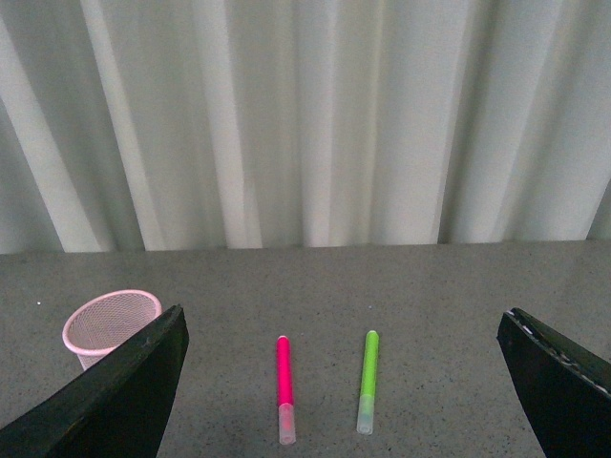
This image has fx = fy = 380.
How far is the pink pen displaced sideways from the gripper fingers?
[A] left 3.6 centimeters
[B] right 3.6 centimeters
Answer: A
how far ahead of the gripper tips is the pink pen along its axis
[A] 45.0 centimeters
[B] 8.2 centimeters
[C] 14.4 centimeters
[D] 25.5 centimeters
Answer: D
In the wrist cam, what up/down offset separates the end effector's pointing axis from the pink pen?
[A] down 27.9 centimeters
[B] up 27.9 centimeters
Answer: A
